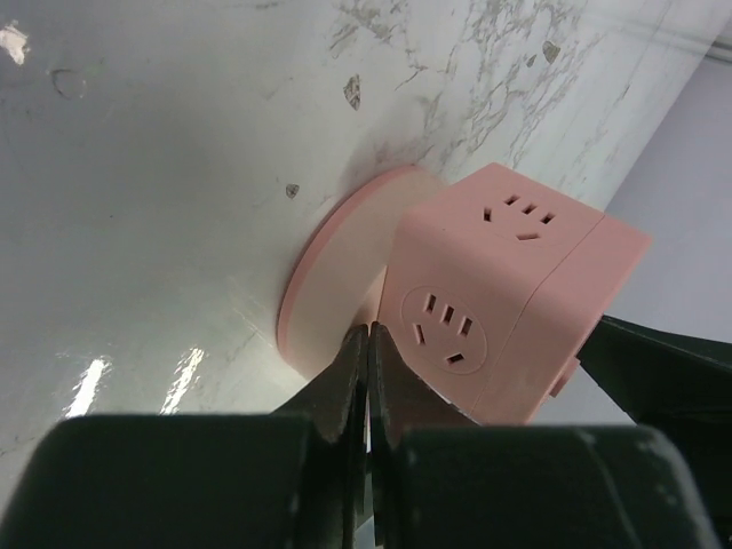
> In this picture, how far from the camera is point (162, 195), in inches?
3.9 inches
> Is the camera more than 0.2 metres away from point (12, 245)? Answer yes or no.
no
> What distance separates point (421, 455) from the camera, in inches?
1.3 inches
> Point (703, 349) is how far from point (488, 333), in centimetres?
10.5 centimetres
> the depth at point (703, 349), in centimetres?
17.0 centimetres
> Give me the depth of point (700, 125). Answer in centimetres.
77.2 centimetres
